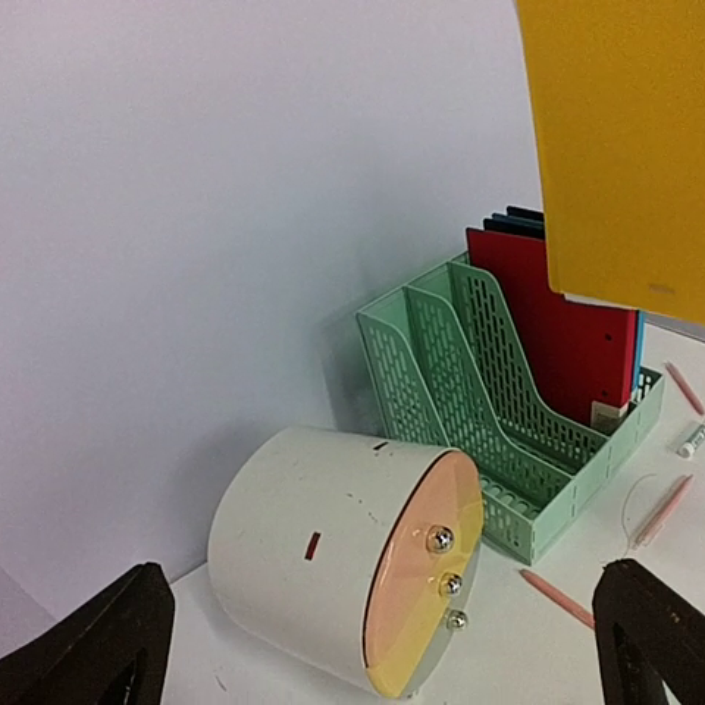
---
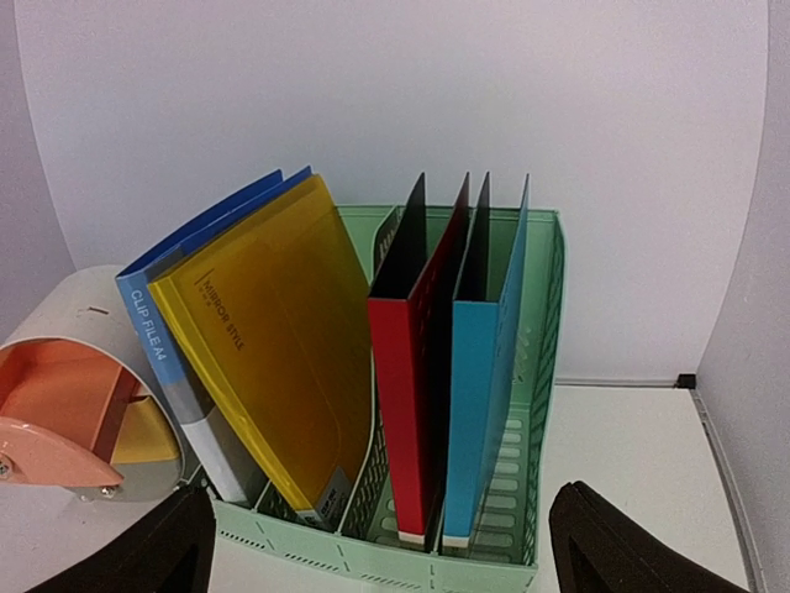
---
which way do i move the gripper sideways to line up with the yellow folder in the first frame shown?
right
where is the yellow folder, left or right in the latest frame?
left
